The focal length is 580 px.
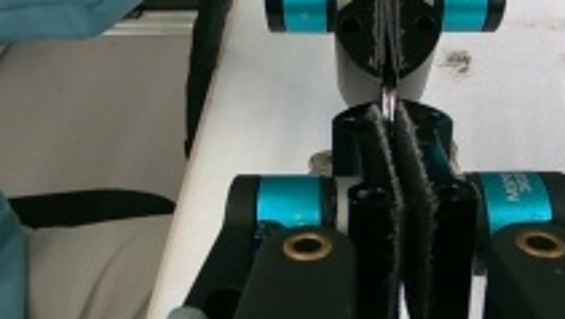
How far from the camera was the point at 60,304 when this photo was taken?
1.476ft

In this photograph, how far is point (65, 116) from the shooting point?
1.294 meters

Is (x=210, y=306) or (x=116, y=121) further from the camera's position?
(x=116, y=121)

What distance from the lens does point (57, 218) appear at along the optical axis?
65.3 centimetres

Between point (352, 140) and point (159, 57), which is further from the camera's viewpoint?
point (159, 57)

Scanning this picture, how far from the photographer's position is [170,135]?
1199 mm

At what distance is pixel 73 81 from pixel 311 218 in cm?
138.0

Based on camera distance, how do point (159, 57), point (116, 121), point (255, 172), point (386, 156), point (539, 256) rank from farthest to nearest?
point (159, 57)
point (116, 121)
point (255, 172)
point (386, 156)
point (539, 256)

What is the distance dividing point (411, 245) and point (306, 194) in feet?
0.059

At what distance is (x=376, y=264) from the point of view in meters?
0.085

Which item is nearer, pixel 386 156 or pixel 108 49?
pixel 386 156

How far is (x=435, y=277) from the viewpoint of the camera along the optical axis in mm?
84

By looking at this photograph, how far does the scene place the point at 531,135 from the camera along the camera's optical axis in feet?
1.095

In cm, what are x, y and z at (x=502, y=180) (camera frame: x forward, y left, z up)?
(8.9, -3.4, -0.3)

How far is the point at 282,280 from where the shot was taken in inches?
2.61

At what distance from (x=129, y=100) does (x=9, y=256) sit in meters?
0.873

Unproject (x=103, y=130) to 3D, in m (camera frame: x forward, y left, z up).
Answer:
(1.246, 0.372, 0.063)

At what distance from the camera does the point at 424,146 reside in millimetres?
92

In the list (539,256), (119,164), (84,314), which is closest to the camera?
(539,256)

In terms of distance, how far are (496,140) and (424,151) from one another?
0.266 meters

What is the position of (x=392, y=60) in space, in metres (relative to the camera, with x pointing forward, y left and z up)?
(0.101, -0.019, 0.018)

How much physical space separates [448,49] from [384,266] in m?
0.337

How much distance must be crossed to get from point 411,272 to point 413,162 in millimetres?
17
